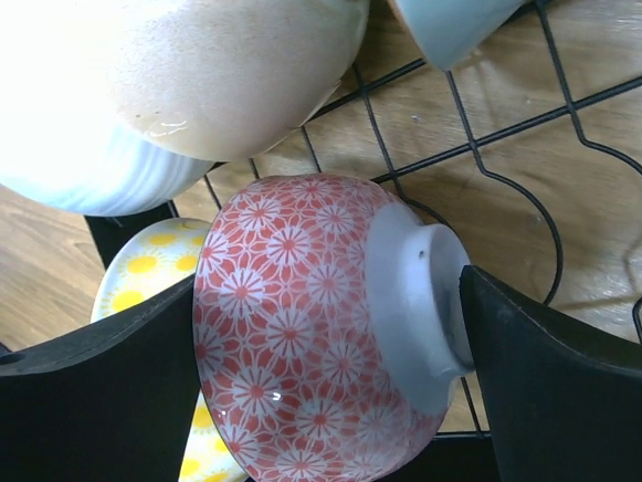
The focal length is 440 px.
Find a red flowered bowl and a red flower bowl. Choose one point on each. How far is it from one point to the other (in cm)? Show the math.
Red flowered bowl: at (300, 360), depth ~ 10.8 cm
Red flower bowl: at (292, 394), depth ~ 10.8 cm
Gap across the image ~ 0.9 cm
Depth gap = 10.8 - 10.8 = 0.0 cm
Total distance = sqrt(gap across the image**2 + depth gap**2) = sqrt(0.9**2 + 0.0**2) = 0.9 cm
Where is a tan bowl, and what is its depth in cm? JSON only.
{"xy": [198, 51], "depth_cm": 11.1}
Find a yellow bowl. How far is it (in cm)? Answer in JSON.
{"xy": [137, 272], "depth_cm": 14.9}
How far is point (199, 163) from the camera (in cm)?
18.2
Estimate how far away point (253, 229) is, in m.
0.121
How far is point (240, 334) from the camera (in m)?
0.109
